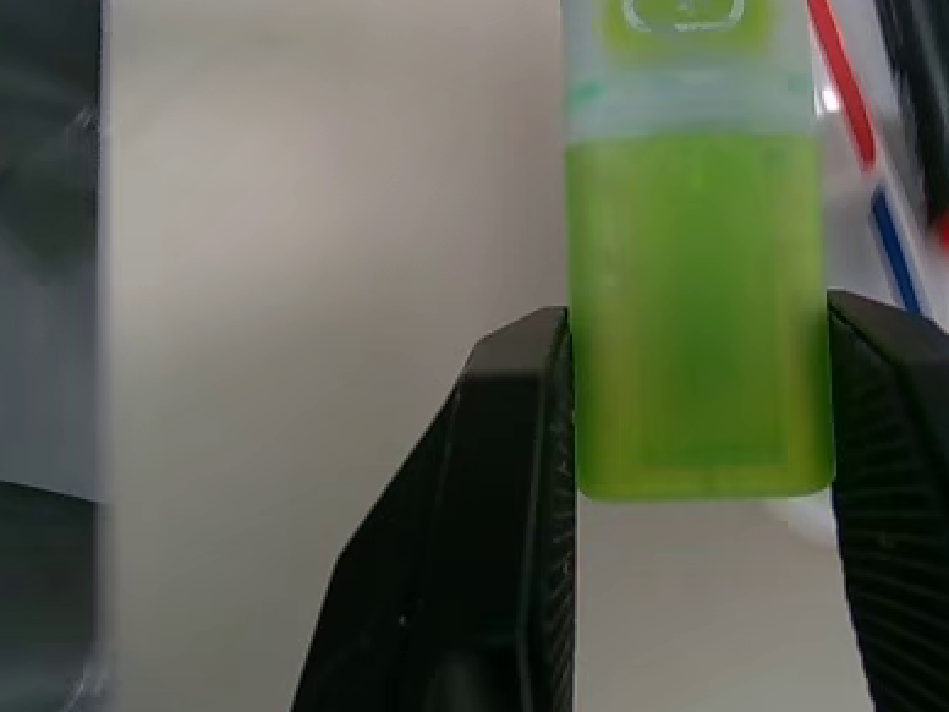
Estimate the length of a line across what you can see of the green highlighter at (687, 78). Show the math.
Physical size: about 2.4 cm
Edge pixels: (565, 83), (812, 73)
Size in pixels = sqrt((812 - 565)^2 + (83 - 73)^2) = 247 px
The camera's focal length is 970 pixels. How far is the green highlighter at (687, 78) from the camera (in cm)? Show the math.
Distance from the camera = focal length * physical size / size in pixels = 970 * 2.4 / 247 = 9.4 cm
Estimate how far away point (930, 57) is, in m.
0.19
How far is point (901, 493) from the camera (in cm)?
7.2
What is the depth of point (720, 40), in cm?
9.3
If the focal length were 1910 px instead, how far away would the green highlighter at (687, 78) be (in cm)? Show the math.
Distance from the camera = focal length * physical size / size in pixels = 1910 * 2.4 / 247 = 18.6 cm
